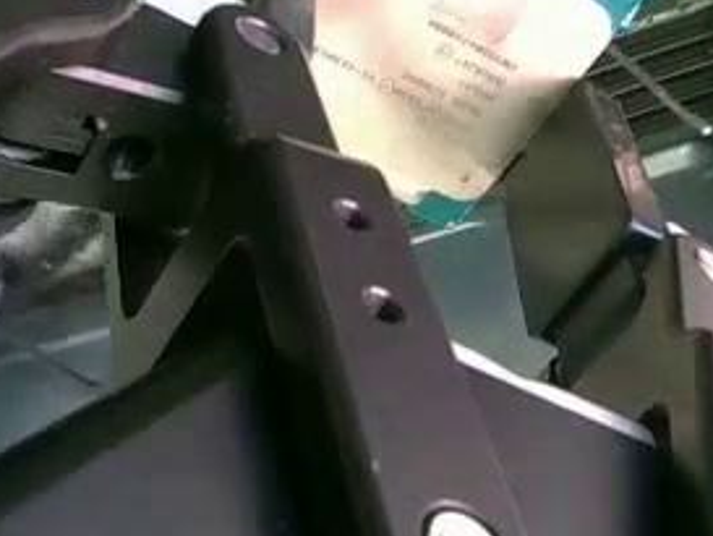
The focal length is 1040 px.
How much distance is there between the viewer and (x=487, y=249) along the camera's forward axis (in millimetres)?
356

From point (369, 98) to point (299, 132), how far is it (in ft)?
0.181

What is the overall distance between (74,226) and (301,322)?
0.340 meters

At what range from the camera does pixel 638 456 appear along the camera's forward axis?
96 mm

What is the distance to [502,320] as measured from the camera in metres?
0.327

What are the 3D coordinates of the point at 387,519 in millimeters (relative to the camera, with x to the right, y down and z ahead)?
(2, 15, 66)

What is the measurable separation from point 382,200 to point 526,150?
0.240ft

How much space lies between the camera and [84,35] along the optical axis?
0.330ft

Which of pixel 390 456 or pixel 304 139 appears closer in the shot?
pixel 390 456

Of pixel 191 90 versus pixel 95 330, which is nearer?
pixel 191 90

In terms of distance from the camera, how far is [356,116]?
0.157 metres

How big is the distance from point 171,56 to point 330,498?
61 millimetres

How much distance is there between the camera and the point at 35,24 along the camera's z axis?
9.6 cm

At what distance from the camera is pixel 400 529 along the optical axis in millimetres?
66

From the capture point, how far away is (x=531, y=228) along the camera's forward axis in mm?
154

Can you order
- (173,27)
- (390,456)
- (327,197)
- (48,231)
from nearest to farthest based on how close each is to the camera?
(390,456) < (327,197) < (173,27) < (48,231)

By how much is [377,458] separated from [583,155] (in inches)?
3.50

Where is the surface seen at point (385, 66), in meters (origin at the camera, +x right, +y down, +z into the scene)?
(0.004, -0.030, 0.152)

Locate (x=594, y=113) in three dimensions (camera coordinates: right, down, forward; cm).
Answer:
(3.5, -2.3, 15.0)

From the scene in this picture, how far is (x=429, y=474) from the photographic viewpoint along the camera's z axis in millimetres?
70

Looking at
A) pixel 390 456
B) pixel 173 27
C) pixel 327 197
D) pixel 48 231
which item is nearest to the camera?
pixel 390 456

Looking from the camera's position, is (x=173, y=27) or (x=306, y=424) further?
(x=173, y=27)
